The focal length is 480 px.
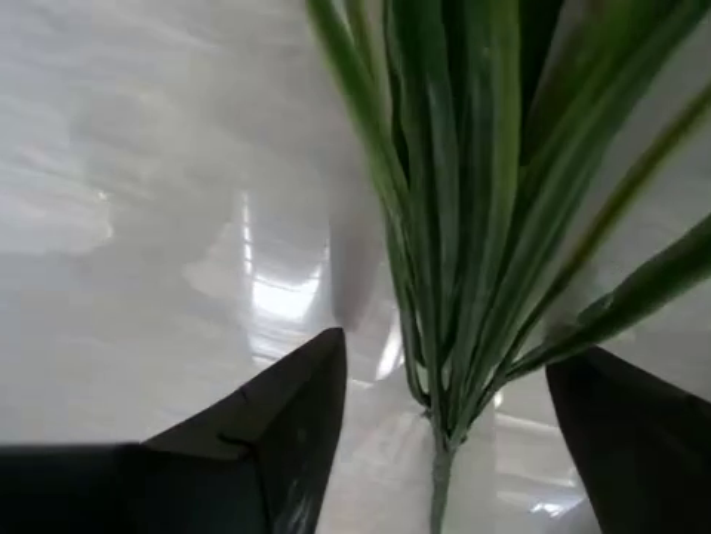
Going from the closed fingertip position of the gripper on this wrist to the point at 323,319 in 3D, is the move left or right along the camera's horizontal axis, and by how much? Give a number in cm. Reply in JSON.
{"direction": "left", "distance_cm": 2.8}

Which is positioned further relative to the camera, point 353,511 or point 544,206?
point 353,511

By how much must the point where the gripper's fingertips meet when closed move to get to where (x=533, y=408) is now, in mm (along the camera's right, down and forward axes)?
(23, 16, 9)

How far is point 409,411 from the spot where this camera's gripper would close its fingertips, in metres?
0.026

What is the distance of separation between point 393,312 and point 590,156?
50 millimetres

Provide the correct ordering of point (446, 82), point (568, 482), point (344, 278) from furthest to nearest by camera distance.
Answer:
point (568, 482), point (344, 278), point (446, 82)

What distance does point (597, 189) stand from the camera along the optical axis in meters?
0.082

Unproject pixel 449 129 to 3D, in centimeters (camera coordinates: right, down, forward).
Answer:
(1.6, -2.3, 7.9)

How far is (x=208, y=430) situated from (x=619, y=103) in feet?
0.256

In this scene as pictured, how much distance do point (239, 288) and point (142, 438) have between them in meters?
0.075

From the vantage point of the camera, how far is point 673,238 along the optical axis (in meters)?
0.084

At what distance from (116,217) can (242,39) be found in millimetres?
44

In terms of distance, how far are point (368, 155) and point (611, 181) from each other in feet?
0.142

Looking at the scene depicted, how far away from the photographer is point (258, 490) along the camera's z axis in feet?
0.193

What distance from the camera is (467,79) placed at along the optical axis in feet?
0.246

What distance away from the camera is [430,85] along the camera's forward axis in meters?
0.076

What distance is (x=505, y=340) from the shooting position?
0.097 metres

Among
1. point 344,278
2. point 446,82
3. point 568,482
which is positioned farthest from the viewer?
point 568,482

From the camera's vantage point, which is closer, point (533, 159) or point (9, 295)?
point (533, 159)

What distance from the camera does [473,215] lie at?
8.6 cm

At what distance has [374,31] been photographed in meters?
0.074

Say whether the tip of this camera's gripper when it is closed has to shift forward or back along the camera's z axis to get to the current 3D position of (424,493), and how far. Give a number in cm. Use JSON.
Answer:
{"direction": "forward", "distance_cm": 4.1}

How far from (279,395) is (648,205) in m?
0.071

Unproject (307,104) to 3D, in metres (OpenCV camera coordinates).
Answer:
(-0.008, -0.026, 0.079)

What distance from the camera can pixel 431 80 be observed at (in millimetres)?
76

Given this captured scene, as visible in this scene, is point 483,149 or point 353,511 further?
point 353,511

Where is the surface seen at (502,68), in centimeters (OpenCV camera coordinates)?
(2.3, -3.1, 7.3)
